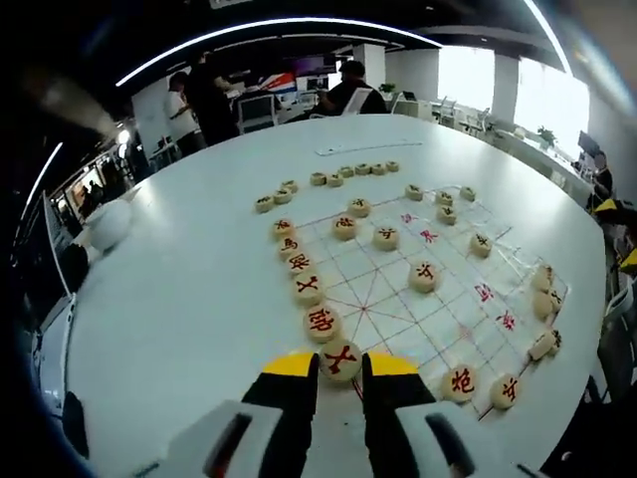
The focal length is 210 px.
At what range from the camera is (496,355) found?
115mm

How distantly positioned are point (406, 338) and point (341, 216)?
0.15m

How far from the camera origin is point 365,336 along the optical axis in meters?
0.14

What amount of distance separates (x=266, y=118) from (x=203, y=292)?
2.65m

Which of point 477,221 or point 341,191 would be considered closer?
point 477,221

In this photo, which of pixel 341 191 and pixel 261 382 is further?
pixel 341 191

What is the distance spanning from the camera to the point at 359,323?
5.91 inches

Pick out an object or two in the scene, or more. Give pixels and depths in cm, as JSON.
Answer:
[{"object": "Chinese chessboard sheet", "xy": [398, 299], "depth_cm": 16.2}, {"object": "white table", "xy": [189, 309], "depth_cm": 16.2}]

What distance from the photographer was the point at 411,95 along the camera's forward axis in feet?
9.70

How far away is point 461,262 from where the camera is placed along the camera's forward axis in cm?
18.3

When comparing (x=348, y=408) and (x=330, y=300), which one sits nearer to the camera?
(x=348, y=408)

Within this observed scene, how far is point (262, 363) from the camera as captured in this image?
130mm

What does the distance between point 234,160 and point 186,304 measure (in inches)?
17.38

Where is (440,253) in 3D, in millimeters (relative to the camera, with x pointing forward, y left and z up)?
(193, -107, 4)

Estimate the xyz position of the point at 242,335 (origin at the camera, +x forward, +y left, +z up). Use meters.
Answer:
(0.146, 0.073, -0.061)

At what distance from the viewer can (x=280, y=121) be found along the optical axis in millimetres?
2291

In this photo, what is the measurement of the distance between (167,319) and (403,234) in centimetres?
26.3

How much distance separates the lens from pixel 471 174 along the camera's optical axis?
1.110ft
